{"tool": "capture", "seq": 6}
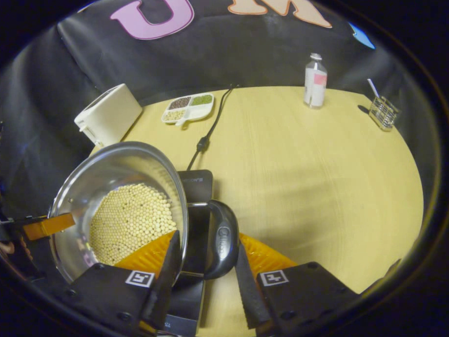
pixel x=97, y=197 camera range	22 cm
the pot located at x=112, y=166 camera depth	22 cm
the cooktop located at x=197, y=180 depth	24 cm
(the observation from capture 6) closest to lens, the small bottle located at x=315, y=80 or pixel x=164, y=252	Pixel x=164, y=252
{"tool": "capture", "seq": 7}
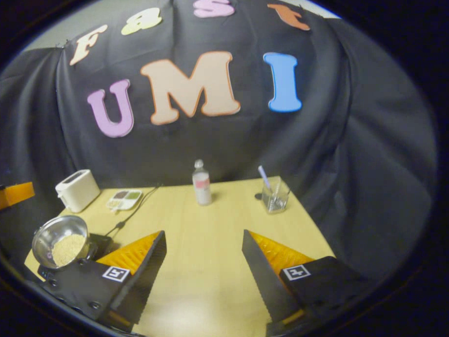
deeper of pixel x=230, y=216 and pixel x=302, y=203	Pixel x=302, y=203
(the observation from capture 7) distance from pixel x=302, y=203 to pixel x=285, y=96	70 cm
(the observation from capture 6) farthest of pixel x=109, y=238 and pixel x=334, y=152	Pixel x=334, y=152
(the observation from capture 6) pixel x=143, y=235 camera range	19 cm
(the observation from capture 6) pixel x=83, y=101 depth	40 cm
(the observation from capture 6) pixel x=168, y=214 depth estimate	20 cm
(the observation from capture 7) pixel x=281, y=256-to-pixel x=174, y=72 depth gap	42 cm
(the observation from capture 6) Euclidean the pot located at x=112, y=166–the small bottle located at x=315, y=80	52 cm
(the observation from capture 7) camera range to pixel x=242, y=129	67 cm
